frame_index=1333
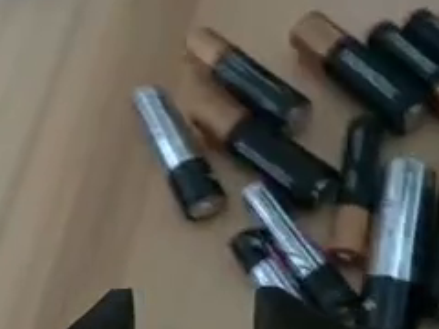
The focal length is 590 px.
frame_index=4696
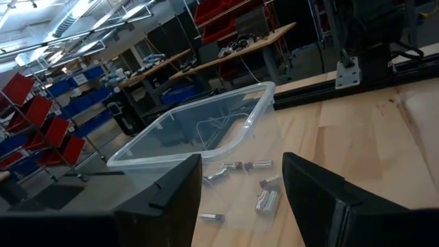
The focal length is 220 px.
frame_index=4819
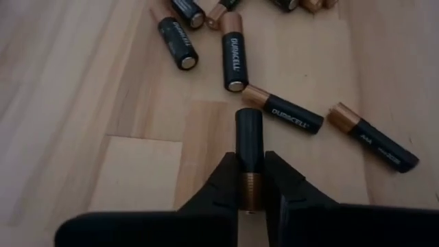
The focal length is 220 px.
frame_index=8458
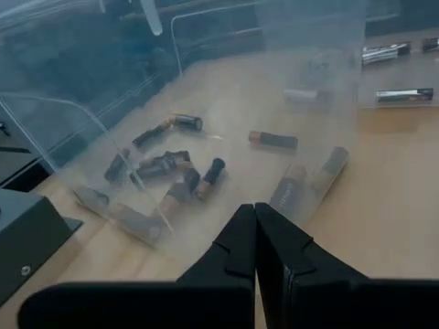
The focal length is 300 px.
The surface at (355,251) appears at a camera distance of 15.6 centimeters.
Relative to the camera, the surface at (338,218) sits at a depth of 17.8 centimeters.
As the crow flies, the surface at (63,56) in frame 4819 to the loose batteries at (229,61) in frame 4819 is 11.2 centimeters.
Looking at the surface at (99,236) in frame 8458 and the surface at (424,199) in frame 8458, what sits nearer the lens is the surface at (424,199) in frame 8458.
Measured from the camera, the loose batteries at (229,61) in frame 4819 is 12.2 centimeters away.
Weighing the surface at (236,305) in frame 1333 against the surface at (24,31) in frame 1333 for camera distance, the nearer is the surface at (236,305) in frame 1333.
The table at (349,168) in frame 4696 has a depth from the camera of 32.5 centimeters.
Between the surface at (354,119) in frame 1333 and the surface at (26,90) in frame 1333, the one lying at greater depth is the surface at (26,90) in frame 1333.
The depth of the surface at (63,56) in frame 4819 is 14.6 centimeters.
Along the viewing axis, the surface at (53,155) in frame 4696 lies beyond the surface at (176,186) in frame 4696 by 297.1 centimeters.
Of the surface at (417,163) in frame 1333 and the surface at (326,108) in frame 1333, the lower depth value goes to the surface at (417,163) in frame 1333.
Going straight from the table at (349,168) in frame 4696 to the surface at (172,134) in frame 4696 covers 32.8 centimeters.
